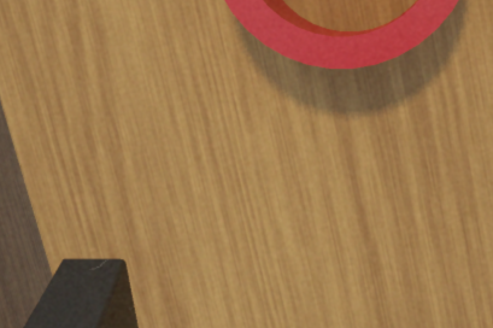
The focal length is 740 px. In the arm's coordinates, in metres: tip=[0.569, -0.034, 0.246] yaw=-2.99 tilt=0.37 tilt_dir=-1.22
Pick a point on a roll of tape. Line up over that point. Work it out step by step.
Roll of tape: at (277, 21)
Where the gripper would land: (382, 105)
Gap right in the image ≈ -0.039 m
Gap up in the image ≈ 0.038 m
Image right, in the arm's axes = (cos(yaw), sin(yaw)) = (cos(-2.99), sin(-2.99)) = (-0.989, -0.151)
Image up, in the arm's axes = (-sin(yaw), cos(yaw)) = (0.151, -0.989)
Move = gap right · image right + gap up · image up = -0.039 · (-0.989, -0.151) + 0.038 · (0.151, -0.989) = (0.044, -0.032) m
Goal = tip + move = (0.569, -0.034) + (0.044, -0.032) = (0.613, -0.066) m
Length of the move = √(0.044² + (-0.032)²) = 0.054 m
Lined up already (within 0.02 m)? 0.054 ≥ 0.02, so no
